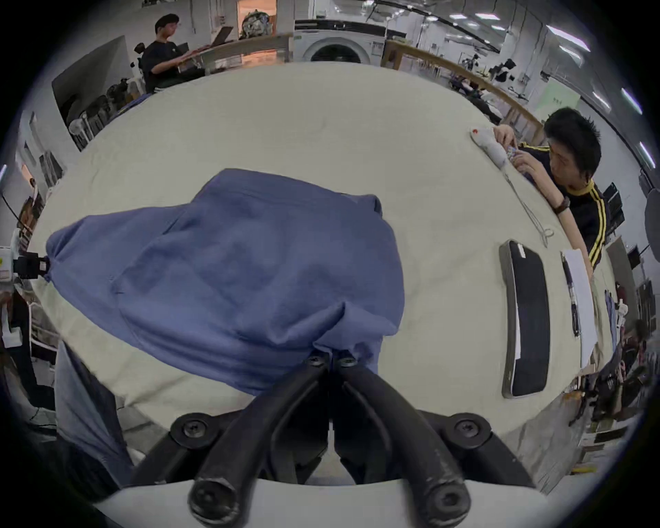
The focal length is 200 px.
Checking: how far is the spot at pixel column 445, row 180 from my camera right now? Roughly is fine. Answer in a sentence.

Relative to the camera, the spot at pixel column 445, row 180 sits at a depth of 20 cm.

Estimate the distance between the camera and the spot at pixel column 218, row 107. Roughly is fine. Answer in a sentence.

The photo places the spot at pixel column 218, row 107 at a depth of 28 cm.

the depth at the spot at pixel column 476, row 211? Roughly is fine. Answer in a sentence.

The camera is separated from the spot at pixel column 476, row 211 by 19 cm.

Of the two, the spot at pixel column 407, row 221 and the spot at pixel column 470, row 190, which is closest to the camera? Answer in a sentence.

Between the spot at pixel column 470, row 190 and the spot at pixel column 407, row 221, the nearer to the camera turns out to be the spot at pixel column 407, row 221.

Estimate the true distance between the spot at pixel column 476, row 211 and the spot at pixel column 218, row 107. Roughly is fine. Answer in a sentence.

From the spot at pixel column 476, row 211 to the spot at pixel column 218, row 107 it is 50 cm.

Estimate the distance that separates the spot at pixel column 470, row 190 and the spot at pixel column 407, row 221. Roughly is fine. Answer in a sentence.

The distance from the spot at pixel column 470, row 190 to the spot at pixel column 407, row 221 is 13 cm.

